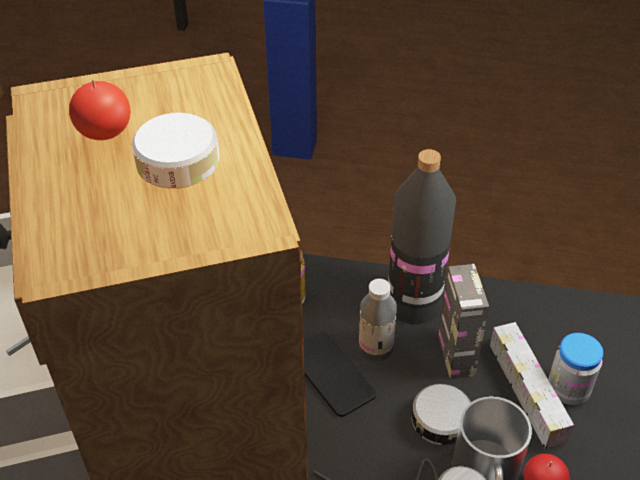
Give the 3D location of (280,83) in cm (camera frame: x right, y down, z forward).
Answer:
(-12.4, -49.0, 276.0)

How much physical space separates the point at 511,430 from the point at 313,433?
0.28 m

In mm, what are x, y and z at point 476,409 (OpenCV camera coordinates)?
(211, 228, 1186)

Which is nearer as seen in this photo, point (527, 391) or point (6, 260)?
point (6, 260)

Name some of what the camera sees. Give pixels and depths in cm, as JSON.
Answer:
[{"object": "bottle", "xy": [421, 241], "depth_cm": 126.6}]

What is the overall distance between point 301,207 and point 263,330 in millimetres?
1922

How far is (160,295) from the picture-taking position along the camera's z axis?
2.675ft

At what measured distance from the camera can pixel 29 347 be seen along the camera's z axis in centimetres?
104.3

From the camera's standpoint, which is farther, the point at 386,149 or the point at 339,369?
the point at 386,149

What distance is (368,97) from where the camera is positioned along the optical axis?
3208mm

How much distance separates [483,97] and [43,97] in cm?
242.1

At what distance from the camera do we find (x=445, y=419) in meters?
1.24

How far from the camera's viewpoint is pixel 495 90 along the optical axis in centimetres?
323.2

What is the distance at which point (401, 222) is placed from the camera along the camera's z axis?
126.1cm

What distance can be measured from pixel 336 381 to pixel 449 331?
0.603 feet

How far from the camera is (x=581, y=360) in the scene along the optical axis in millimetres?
1228

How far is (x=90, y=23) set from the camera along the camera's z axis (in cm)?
356.9

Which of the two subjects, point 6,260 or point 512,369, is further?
point 512,369
